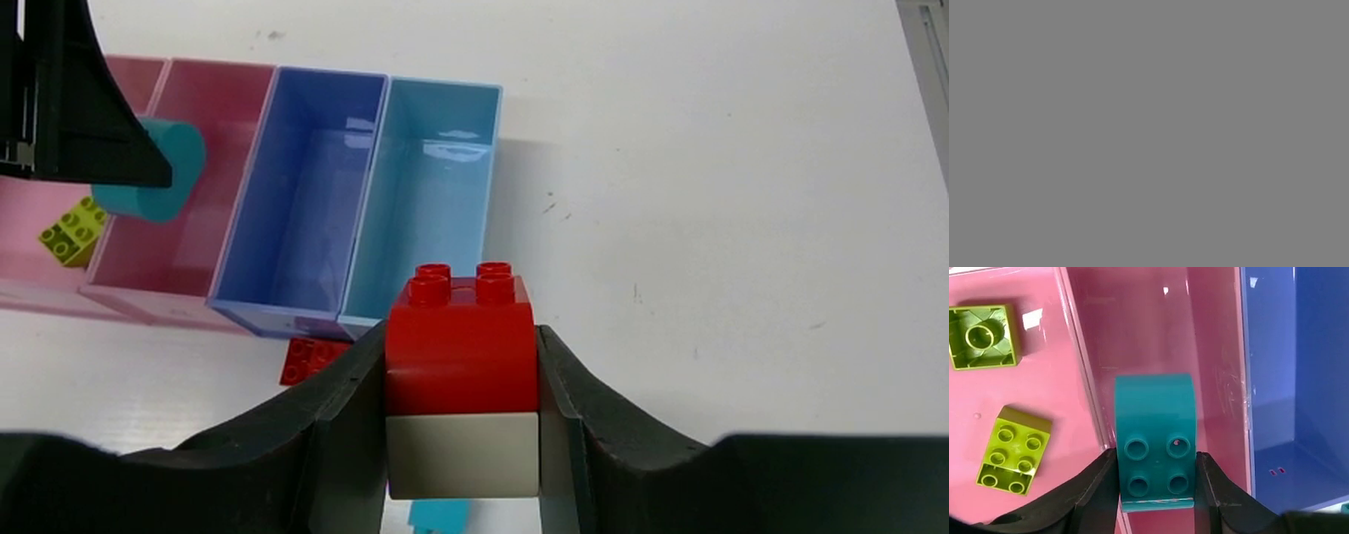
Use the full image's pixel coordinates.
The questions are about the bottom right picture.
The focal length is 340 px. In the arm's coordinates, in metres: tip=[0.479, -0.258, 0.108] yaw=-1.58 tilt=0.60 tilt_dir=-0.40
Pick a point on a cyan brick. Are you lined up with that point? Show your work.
Cyan brick: at (1153, 441)
Where the gripper would land if it went straight down: (1153, 459)
Gap right in the picture ≈ -0.002 m
Gap up in the picture ≈ 0.015 m
Picture right, in the arm's axes = (cos(yaw), sin(yaw)) = (cos(-1.58), sin(-1.58)) = (-0.009, -1.000)
Picture up, in the arm's axes = (-sin(yaw), cos(yaw)) = (1.000, -0.009)
Move = gap right · picture right + gap up · picture up = -0.002 · (-0.009, -1.000) + 0.015 · (1.000, -0.009) = (0.015, 0.002) m
New position = tip + move = (0.479, -0.258) + (0.015, 0.002) = (0.494, -0.256) m
Length of the move = √(0.015² + 0.002²) = 0.015 m
Lined up (within 0.02 m)? 0.015 < 0.02, so yes
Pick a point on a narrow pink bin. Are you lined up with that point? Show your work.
Narrow pink bin: at (1149, 307)
Where the gripper would land if it went straight down: (1153, 459)
Gap right in the picture ≈ 0.015 m
Gap up in the picture ≈ 0.063 m
Picture right, in the arm's axes = (cos(yaw), sin(yaw)) = (cos(-1.58), sin(-1.58)) = (-0.009, -1.000)
Picture up, in the arm's axes = (-sin(yaw), cos(yaw)) = (1.000, -0.009)
Move = gap right · picture right + gap up · picture up = 0.015 · (-0.009, -1.000) + 0.063 · (1.000, -0.009) = (0.063, -0.016) m
New position = tip + move = (0.479, -0.258) + (0.063, -0.016) = (0.542, -0.274) m
Length of the move = √(0.063² + (-0.016)²) = 0.065 m
Lined up (within 0.02 m)? 0.065 ≥ 0.02, so no
